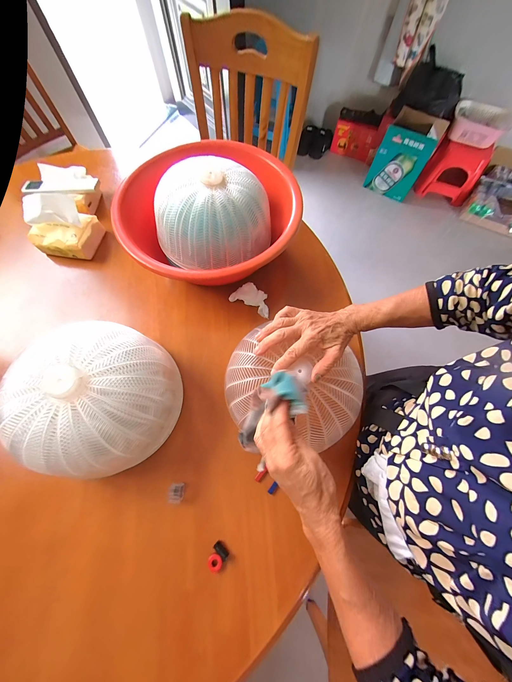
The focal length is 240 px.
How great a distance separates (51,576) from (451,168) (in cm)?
232.1

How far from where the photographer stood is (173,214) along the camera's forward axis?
1.415 ft

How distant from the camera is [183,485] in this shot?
40.9 cm

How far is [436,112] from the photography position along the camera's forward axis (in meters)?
1.384

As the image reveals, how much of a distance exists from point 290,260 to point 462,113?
72.12 inches

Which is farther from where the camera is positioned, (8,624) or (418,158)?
(418,158)

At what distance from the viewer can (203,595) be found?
1.189 feet

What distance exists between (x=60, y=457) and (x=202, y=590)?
0.287 meters

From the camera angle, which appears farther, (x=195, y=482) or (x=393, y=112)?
(x=393, y=112)

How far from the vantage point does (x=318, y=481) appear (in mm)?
260

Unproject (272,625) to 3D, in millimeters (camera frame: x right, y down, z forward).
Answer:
(24, 407, 349)

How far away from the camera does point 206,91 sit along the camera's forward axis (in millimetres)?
835

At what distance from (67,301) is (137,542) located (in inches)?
19.56

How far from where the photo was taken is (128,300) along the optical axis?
53.6cm

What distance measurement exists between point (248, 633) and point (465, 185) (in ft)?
7.446

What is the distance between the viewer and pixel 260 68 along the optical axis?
74.8cm

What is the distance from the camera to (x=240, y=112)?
2.942 feet

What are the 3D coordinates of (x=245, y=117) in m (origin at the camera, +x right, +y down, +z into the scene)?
(-0.041, -0.834, 0.910)

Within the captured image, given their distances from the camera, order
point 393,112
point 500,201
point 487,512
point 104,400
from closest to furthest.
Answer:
point 487,512, point 104,400, point 393,112, point 500,201

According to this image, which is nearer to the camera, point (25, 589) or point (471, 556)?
point (471, 556)

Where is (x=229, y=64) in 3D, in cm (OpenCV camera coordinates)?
(-8.2, -87.1, 76.9)

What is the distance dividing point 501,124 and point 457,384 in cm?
205.3

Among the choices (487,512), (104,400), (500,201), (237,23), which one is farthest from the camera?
(500,201)
